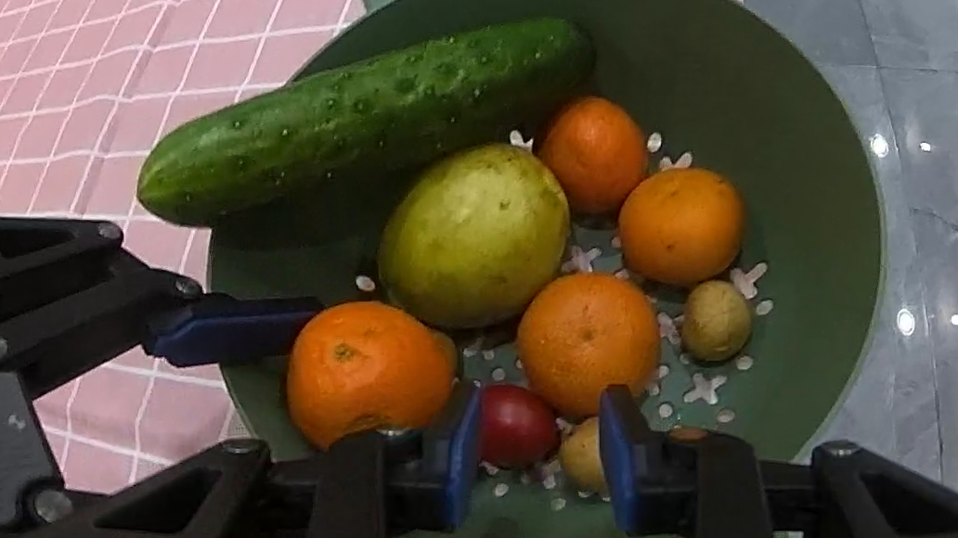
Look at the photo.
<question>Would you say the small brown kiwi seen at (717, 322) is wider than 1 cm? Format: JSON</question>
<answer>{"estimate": true}</answer>
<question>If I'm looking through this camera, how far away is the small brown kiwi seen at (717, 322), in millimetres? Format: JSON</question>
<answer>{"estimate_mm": 222}</answer>
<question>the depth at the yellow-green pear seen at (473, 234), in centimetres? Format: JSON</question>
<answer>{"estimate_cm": 21.2}</answer>
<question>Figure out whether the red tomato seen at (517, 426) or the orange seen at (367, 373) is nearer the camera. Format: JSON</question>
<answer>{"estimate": "orange"}</answer>
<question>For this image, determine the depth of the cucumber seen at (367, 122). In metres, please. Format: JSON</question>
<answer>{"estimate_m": 0.198}</answer>
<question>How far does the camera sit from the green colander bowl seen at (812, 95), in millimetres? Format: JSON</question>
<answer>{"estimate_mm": 198}</answer>
